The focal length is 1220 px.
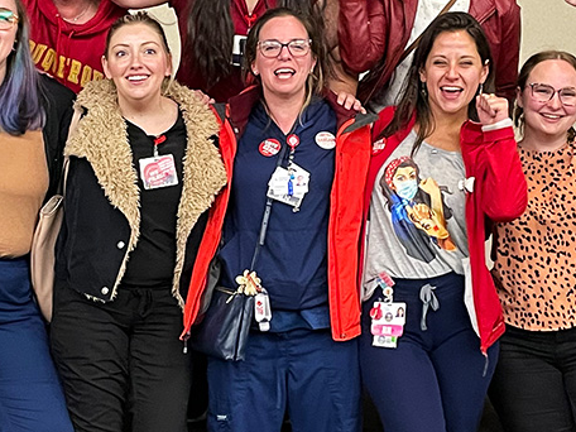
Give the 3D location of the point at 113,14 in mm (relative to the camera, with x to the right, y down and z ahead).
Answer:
(-503, -579, 3474)

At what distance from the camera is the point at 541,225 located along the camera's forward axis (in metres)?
3.14

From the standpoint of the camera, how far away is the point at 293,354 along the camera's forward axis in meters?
3.10

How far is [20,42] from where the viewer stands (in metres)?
3.03

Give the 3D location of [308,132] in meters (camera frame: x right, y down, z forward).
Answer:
(0.05, -0.22, 3.12)

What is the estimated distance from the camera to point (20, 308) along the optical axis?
3055 mm

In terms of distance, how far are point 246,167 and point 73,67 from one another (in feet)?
2.15

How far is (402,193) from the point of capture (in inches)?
122

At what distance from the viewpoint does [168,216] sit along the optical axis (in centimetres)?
306

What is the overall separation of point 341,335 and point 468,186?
0.49 metres

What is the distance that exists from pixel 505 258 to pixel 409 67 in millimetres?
574

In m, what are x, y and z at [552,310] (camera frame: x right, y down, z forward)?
(0.67, 0.24, 3.12)

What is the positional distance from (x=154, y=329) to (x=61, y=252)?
307mm

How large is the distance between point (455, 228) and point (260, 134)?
1.80 ft

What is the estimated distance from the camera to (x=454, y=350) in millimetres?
3098

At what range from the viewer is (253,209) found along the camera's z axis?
3097 millimetres

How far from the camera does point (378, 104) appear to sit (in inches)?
134

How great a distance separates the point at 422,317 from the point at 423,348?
85mm
